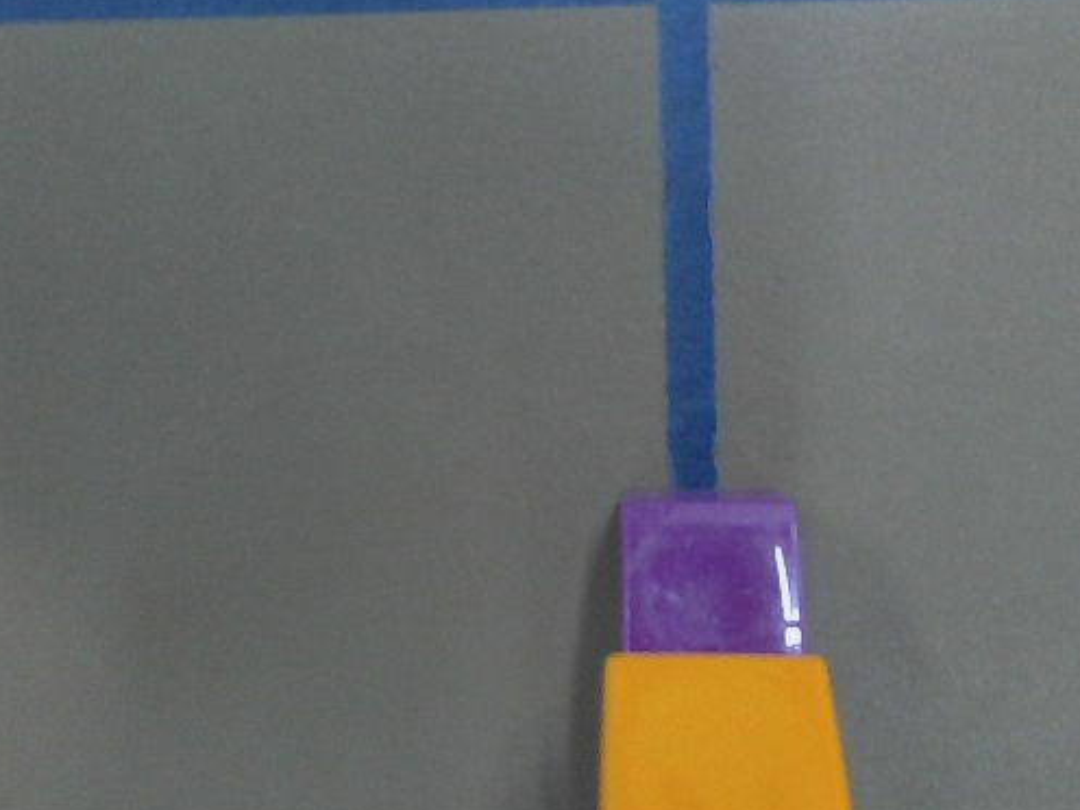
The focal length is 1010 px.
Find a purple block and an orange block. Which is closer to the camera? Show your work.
Purple block: at (710, 562), depth ≈ 18.0 cm
Orange block: at (726, 795), depth ≈ 13.6 cm
Depths: 13.6 < 18.0
Closer to the camera: orange block
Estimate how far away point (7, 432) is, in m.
0.199
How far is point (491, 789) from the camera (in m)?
0.200
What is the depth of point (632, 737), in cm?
14.2
